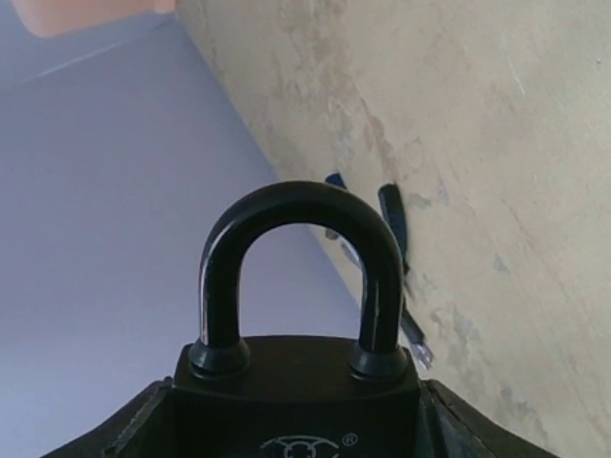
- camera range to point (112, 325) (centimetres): 75.8
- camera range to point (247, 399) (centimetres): 12.5
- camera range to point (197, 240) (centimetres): 80.7
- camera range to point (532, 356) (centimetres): 47.8
